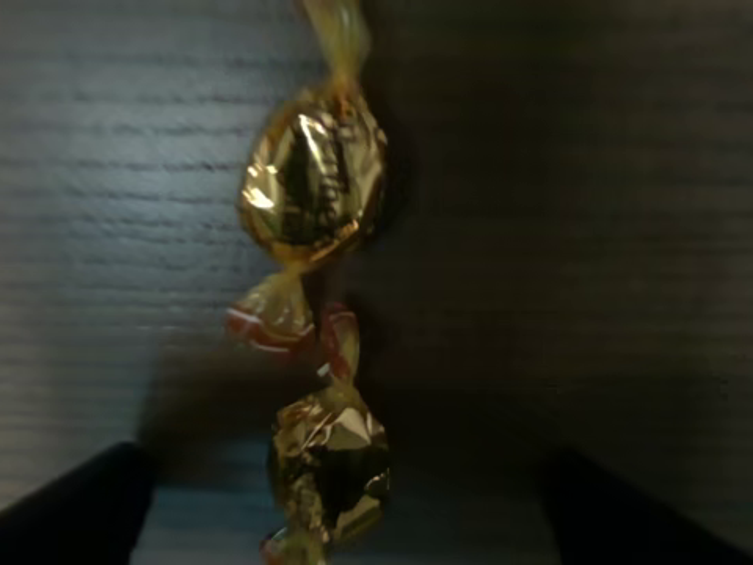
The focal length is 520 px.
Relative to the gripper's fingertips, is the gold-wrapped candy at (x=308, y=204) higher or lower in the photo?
higher
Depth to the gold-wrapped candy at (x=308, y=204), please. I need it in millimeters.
73
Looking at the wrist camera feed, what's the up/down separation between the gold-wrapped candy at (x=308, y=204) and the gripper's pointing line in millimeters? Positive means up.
+50
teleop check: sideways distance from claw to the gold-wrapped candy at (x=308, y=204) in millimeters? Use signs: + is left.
+7
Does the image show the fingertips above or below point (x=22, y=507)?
above
